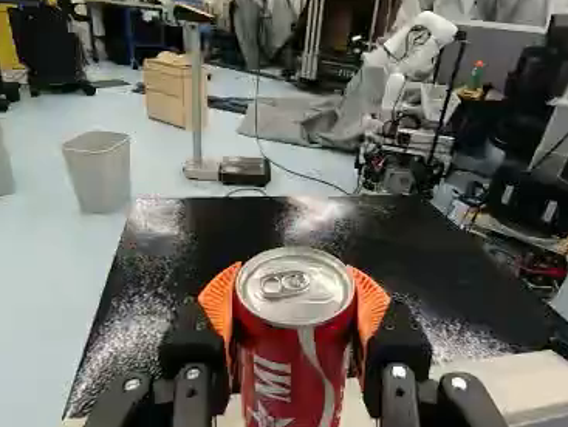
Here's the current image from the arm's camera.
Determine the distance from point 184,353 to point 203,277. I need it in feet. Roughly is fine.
1
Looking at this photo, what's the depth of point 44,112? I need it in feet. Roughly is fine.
12
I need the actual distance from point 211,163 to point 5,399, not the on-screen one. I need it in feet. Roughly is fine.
6
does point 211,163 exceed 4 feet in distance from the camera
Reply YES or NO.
YES
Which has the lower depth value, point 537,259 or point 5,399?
point 5,399
